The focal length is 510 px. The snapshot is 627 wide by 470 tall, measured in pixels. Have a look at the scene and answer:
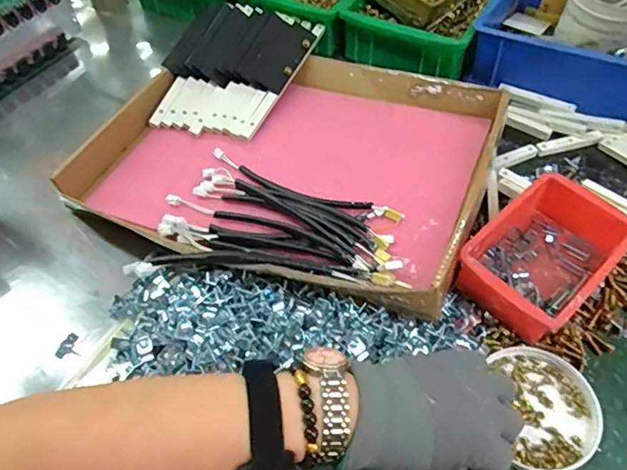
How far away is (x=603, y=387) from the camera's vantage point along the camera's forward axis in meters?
0.43

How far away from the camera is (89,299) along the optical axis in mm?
524

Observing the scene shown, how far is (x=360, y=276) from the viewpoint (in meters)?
0.44

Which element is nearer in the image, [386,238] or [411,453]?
[411,453]

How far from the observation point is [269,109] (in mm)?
637

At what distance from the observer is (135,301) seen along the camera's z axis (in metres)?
0.50

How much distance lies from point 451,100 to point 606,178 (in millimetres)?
193

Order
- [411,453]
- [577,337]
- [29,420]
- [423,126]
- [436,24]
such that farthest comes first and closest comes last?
[436,24] → [423,126] → [577,337] → [411,453] → [29,420]

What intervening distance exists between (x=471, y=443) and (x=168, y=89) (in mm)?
543

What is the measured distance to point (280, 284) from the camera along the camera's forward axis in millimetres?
469

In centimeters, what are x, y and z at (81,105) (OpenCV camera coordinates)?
(-34.2, -19.1, 75.1)

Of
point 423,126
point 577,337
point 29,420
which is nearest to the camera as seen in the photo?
point 29,420

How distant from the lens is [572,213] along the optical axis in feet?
1.53

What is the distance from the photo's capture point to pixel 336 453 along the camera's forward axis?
318 mm

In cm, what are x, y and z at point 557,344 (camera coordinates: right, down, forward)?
(21.2, 9.5, 44.1)

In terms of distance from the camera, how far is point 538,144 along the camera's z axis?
23.21 inches

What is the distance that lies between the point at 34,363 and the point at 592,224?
0.53 meters

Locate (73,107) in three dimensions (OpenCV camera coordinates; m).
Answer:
(-0.349, -0.185, 0.741)

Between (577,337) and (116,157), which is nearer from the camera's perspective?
(577,337)

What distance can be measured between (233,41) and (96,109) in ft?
0.85

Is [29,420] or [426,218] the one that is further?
[426,218]

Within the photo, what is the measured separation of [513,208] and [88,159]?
0.47 metres

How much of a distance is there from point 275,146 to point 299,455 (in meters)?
0.38
